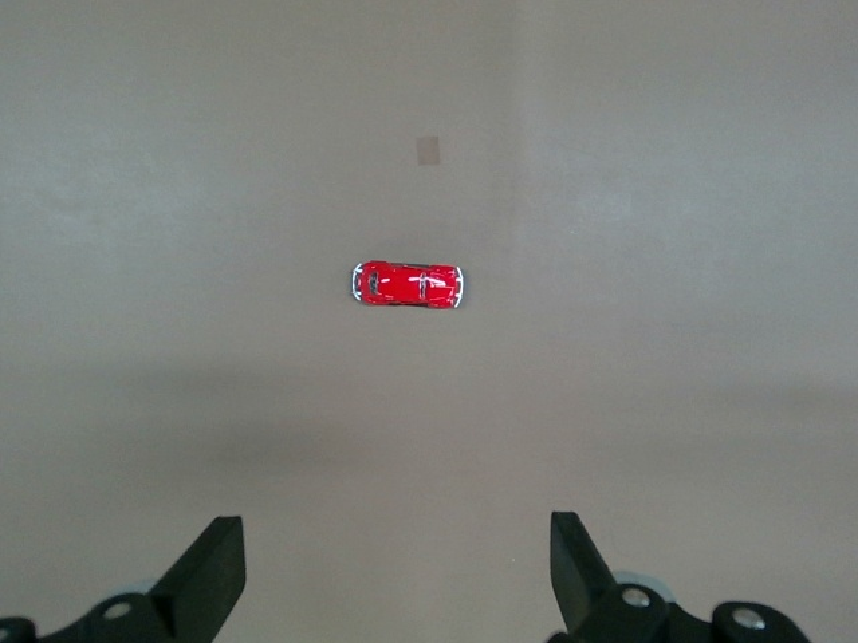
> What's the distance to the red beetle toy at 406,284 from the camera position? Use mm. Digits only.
539
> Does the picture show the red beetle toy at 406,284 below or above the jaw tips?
above
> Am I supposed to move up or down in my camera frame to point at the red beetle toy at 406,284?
up
